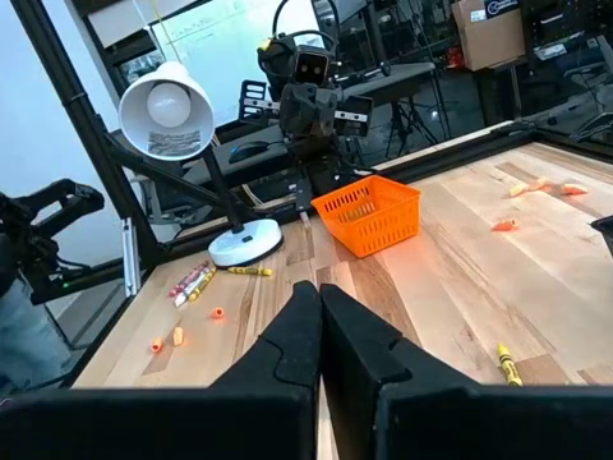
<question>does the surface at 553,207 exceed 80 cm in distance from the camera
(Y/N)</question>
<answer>N</answer>
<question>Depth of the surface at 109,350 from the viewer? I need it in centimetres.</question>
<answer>~53.6 cm</answer>
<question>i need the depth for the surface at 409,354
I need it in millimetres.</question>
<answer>~68 mm</answer>
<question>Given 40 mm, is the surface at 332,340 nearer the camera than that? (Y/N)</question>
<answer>N</answer>
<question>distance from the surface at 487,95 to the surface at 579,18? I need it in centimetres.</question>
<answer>~61.2 cm</answer>
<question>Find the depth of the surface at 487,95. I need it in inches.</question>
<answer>~103.0 in</answer>
